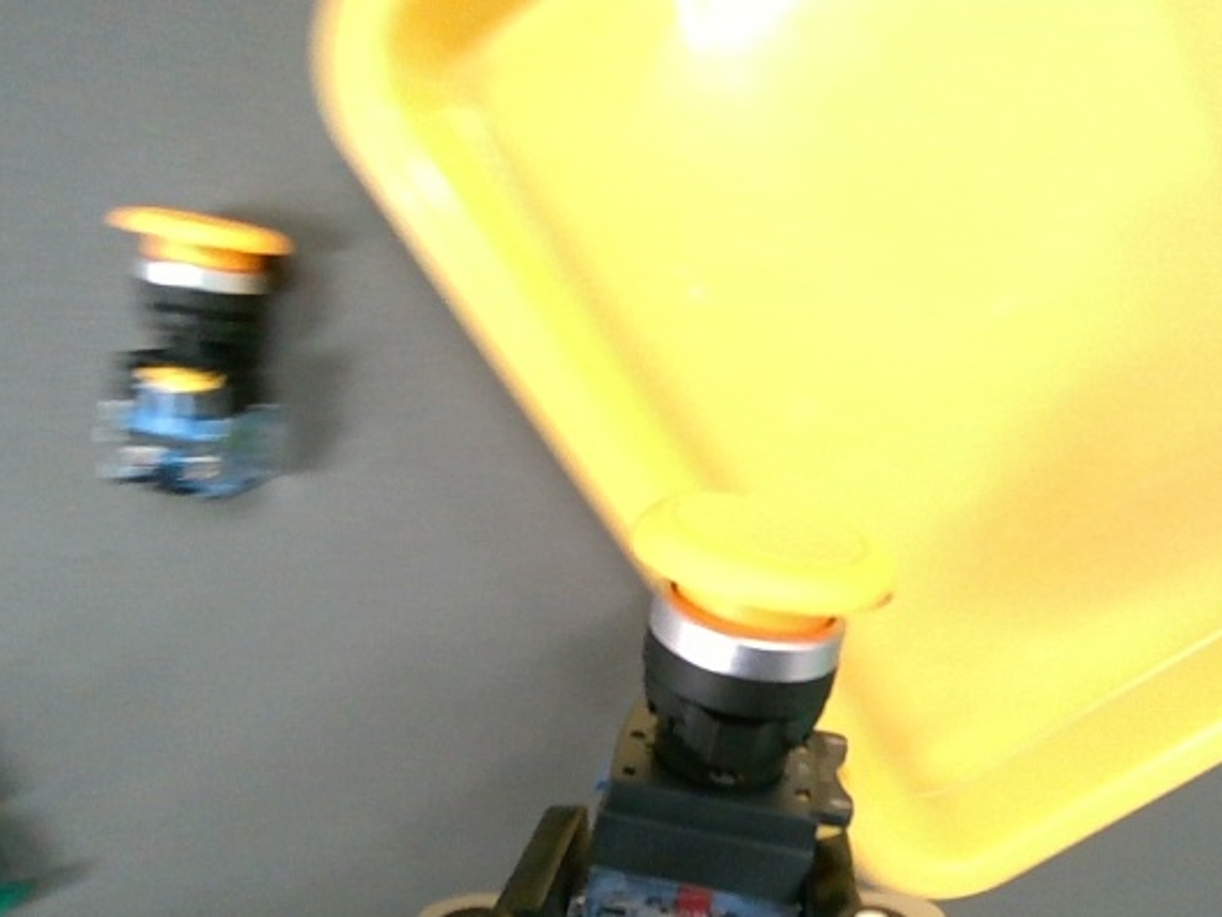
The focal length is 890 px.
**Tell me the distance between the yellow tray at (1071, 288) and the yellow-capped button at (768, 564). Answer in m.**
0.204 m

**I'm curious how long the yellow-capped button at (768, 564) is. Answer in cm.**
3.8 cm

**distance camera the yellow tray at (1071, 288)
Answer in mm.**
278 mm

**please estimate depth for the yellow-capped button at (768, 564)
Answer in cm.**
12.2 cm

